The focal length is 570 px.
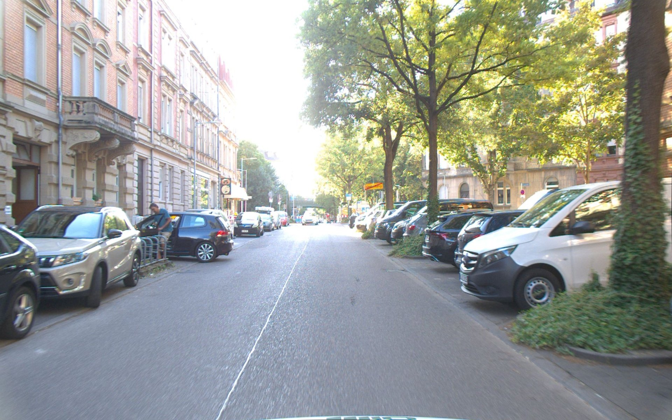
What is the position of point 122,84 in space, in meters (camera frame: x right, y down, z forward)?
(-10.16, -5.40, 26.21)

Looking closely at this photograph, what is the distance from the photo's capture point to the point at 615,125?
23.9 meters

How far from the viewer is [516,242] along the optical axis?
27.1 feet

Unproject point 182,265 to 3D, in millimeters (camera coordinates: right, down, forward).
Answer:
(-4575, 1631, 16294)

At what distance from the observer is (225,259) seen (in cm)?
1863

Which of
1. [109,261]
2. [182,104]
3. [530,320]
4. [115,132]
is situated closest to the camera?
[530,320]

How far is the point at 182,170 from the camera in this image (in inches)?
1454

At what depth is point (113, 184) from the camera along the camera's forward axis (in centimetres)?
2460

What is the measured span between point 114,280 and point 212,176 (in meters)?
36.9

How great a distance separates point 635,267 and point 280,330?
4313 mm

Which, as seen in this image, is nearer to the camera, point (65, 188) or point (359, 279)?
point (359, 279)

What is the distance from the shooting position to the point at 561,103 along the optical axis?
25.4 m

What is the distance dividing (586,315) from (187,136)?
35.0m

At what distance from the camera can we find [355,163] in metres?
69.7

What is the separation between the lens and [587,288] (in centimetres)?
709

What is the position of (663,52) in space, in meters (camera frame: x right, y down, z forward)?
(3.58, -1.64, 6.29)

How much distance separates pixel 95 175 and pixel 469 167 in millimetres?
37747

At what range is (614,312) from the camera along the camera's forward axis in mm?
6425

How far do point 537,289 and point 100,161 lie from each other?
20.1 m

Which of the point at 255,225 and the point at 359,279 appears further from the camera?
the point at 255,225

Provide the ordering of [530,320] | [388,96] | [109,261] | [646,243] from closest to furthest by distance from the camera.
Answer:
1. [646,243]
2. [530,320]
3. [109,261]
4. [388,96]

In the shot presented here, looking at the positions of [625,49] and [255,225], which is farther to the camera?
[255,225]

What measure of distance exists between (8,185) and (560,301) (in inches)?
618
